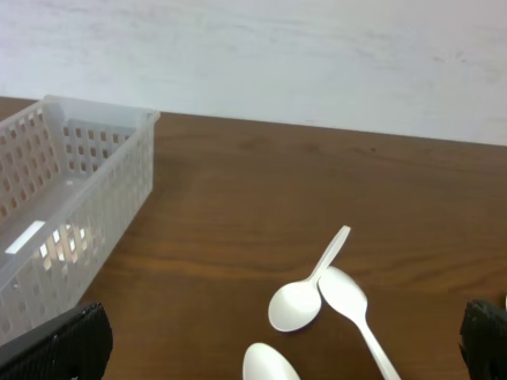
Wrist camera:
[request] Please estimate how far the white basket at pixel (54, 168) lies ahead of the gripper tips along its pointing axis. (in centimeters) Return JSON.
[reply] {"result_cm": 30.8}
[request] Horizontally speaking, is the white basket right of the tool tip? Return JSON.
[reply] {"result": false}
